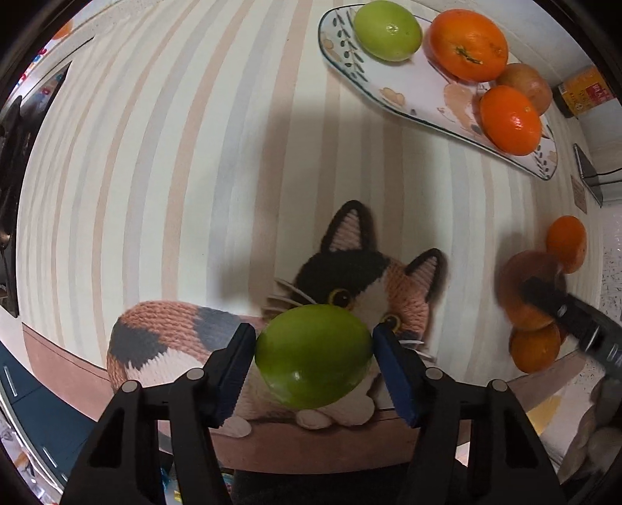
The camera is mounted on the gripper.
Operator: depth of the spot at <476, 125>
Answer in cm. Number only.
Robot: 14.5
Operator: The spot at <271, 99>: less than 8 centimetres from camera? Reply YES or NO.
Robot: NO.
Operator: How far from the camera would you say the spot at <379, 130> is? Answer in cm. Number only.
Robot: 14.7
Operator: does the spot at <289, 178> sit closer to the lens than the spot at <367, 361> does
Reply YES or NO.
Robot: NO.
Operator: How far apart are the spot at <415, 99> and the spot at <367, 361> in real space, point to point? Answer in cm. Number only.
Robot: 18.7
Operator: Now find how far the spot at <379, 130> is from the spot at <289, 178>. Answer in cm. Number only.
Robot: 7.5
